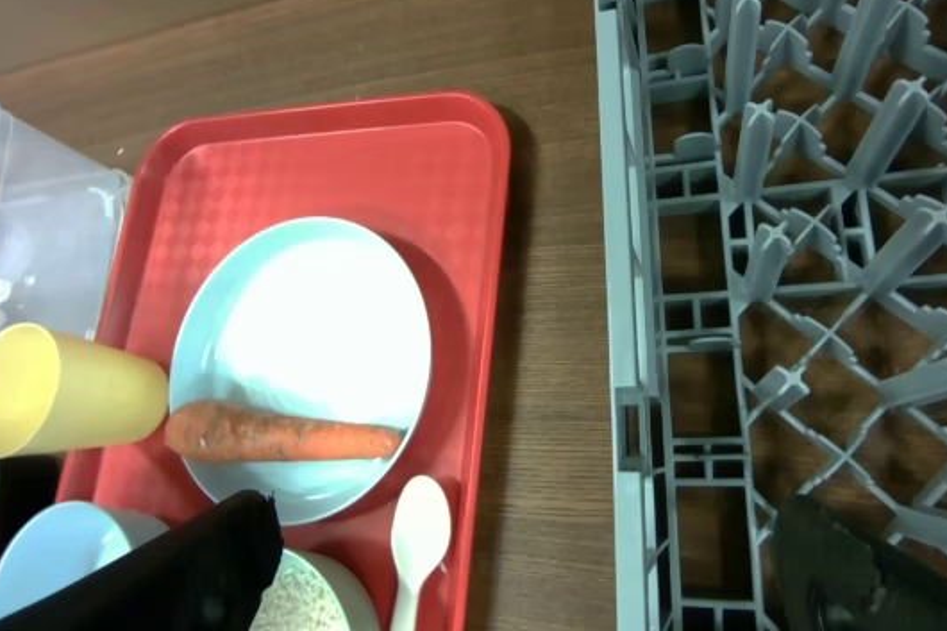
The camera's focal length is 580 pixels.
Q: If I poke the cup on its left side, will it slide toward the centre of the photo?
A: yes
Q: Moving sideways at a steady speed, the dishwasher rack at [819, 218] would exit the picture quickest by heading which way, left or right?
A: right
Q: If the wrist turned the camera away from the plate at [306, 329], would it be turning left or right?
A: right
